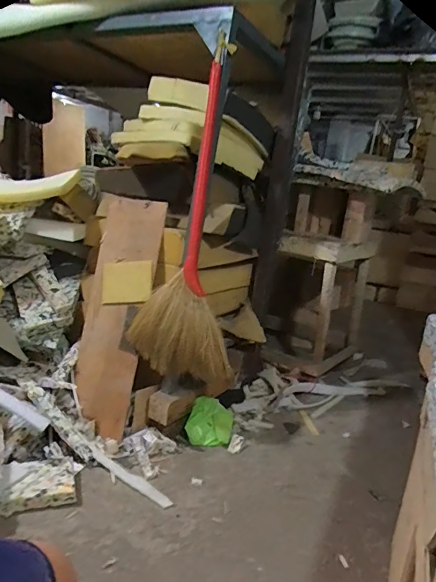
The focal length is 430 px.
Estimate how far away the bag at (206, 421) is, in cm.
155.9
